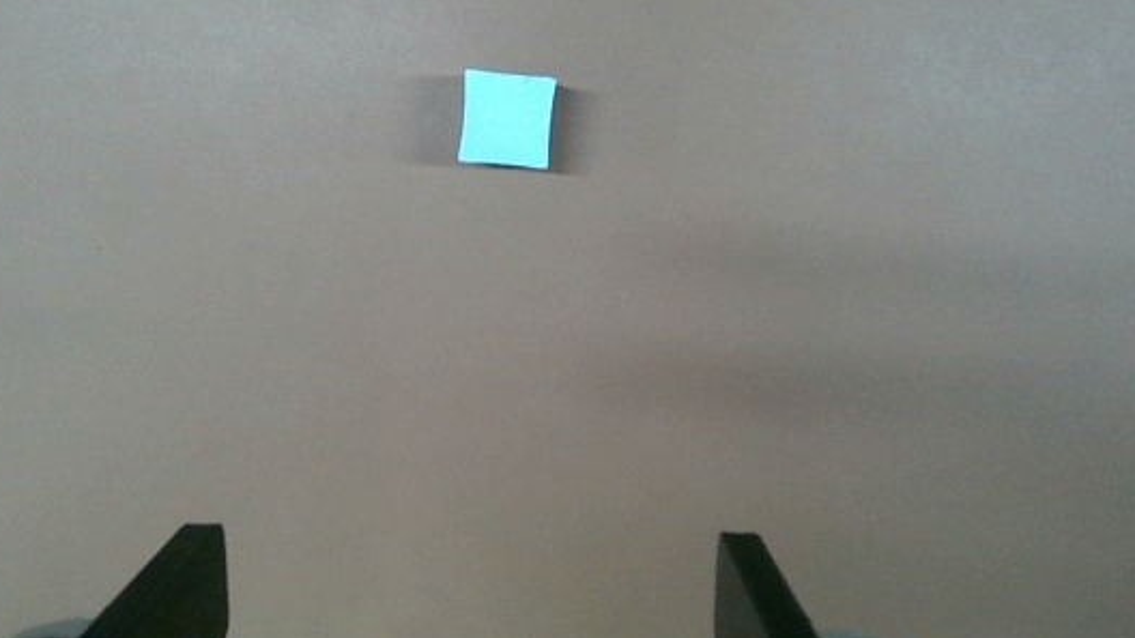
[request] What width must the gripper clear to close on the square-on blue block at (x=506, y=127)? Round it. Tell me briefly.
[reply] Probably around 6 cm.
